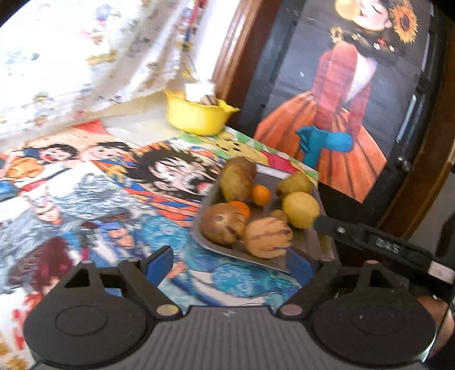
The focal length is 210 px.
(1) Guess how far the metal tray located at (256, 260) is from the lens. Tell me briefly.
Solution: About 220 millimetres.
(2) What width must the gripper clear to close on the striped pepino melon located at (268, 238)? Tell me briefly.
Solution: 53 millimetres or so.
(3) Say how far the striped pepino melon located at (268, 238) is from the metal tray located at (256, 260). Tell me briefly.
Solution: roughly 29 millimetres
